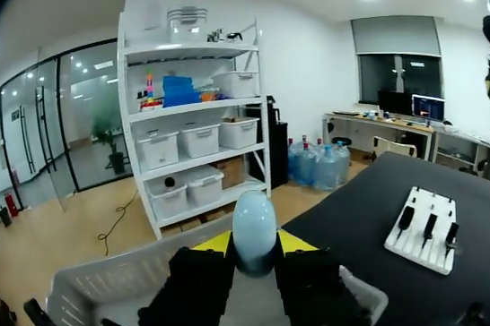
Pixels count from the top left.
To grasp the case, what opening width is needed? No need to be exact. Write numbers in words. twenty-five millimetres
